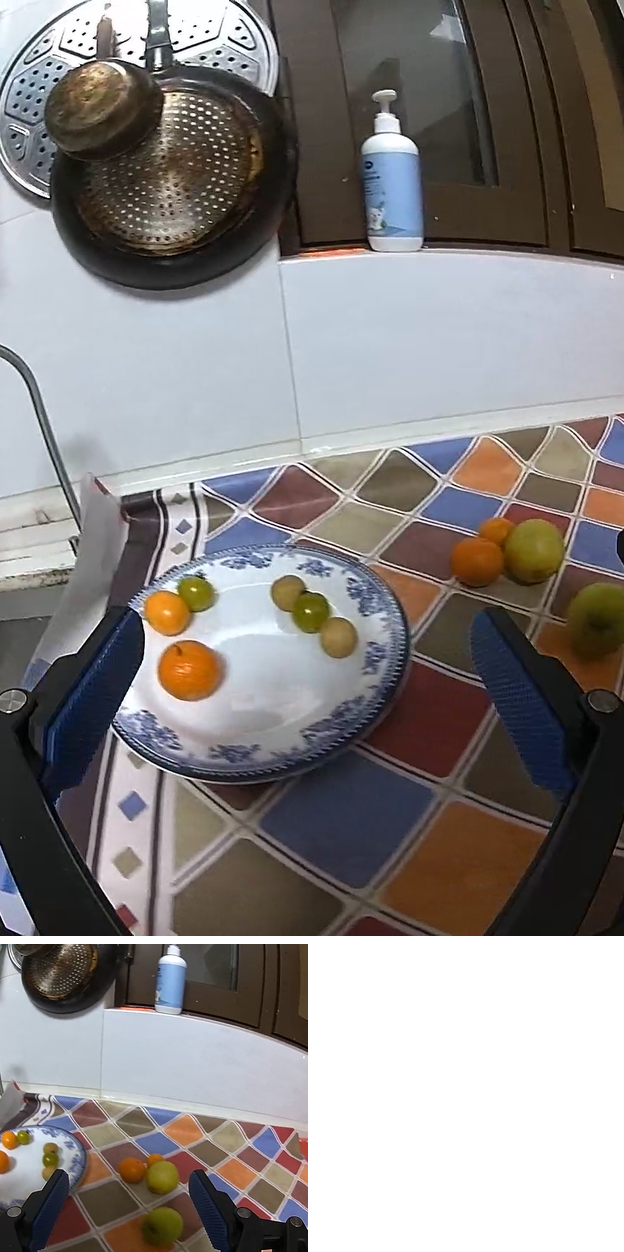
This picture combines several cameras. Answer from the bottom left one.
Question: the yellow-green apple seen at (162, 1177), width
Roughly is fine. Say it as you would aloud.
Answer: Five centimetres

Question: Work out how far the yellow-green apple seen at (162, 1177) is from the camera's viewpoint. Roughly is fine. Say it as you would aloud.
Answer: Twenty-seven centimetres

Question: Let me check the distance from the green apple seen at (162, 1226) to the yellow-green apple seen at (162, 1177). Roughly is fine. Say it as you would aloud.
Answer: Eight centimetres

